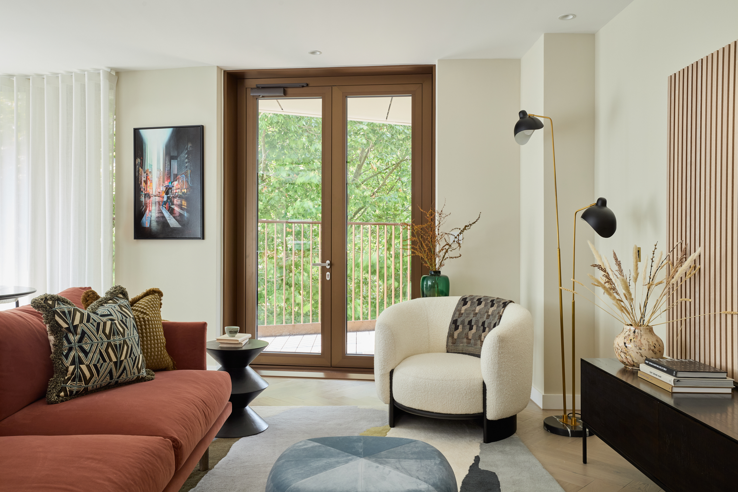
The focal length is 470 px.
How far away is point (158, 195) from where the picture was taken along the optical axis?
402 cm

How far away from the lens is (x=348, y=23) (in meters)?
3.13

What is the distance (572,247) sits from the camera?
323cm

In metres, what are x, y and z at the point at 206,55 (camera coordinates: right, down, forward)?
(-1.30, -1.52, 3.73)

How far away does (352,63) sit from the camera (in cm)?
391

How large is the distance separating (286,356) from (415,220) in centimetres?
169

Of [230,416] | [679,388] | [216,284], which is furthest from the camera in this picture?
[216,284]

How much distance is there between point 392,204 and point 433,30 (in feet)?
4.79

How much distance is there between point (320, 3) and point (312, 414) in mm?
2599

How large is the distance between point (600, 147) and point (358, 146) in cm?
193

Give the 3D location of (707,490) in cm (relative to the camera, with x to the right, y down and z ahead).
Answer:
(107, 77, 148)

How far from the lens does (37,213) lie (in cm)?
410

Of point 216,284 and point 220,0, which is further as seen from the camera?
point 216,284

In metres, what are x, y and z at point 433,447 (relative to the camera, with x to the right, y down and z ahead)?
(0.23, 0.73, 1.69)

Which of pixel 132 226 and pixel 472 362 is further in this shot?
pixel 132 226

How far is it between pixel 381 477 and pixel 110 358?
4.16 ft

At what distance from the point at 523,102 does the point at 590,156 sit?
29.9 inches

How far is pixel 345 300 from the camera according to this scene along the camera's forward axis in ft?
13.6

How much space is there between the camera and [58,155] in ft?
13.4

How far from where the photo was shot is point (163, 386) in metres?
2.03

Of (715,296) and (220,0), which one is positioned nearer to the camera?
(715,296)

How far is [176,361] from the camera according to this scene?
7.99ft

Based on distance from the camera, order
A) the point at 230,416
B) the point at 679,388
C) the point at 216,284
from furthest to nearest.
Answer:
the point at 216,284
the point at 230,416
the point at 679,388
